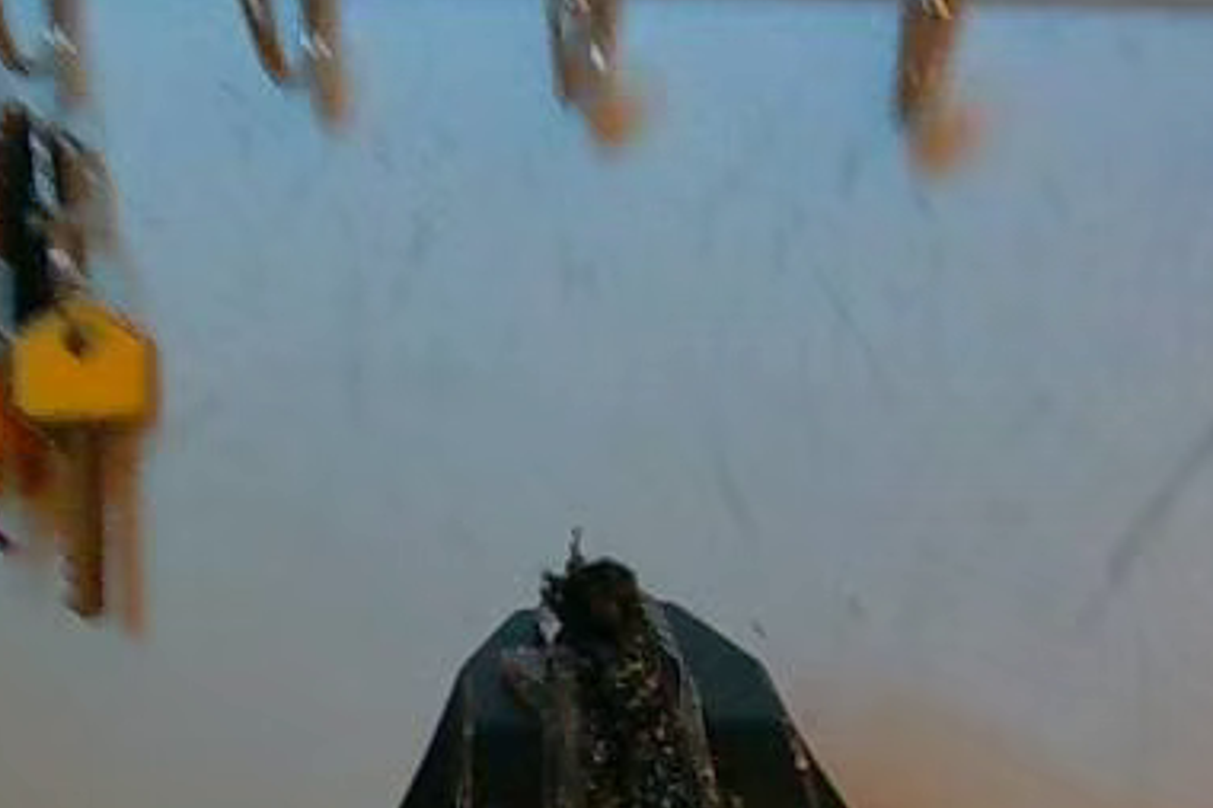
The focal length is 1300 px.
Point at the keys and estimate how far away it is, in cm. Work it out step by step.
Pixel: (52, 394)
Opposite edges: (84, 298), (84, 614)
Span in pixels = 614 - 298 = 316 px
Real span ≈ 4.6 cm
Depth = focal length * real span / span in pixels = 1300 * 4.6 / 316 = 18.9 cm
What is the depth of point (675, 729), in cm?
8.4
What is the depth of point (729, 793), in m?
0.08
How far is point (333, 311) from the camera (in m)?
0.17
